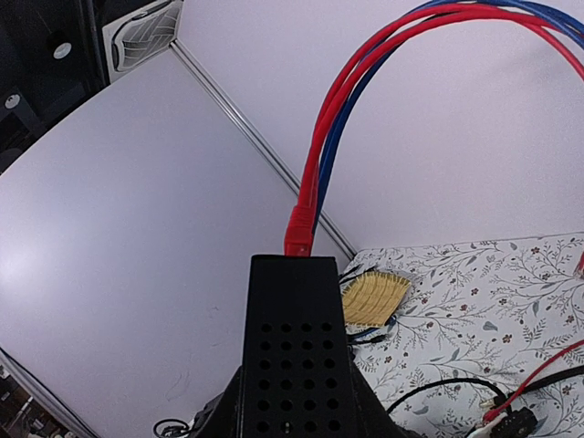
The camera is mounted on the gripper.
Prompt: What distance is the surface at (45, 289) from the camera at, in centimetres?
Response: 65.0 cm

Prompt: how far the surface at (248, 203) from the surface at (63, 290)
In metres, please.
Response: 0.612 m

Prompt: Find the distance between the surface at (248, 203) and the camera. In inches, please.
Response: 37.1 in

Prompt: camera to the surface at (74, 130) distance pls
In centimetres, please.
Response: 72.2 cm

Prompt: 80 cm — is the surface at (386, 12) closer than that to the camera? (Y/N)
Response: Y

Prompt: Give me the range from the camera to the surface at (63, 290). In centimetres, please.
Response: 67.5 cm

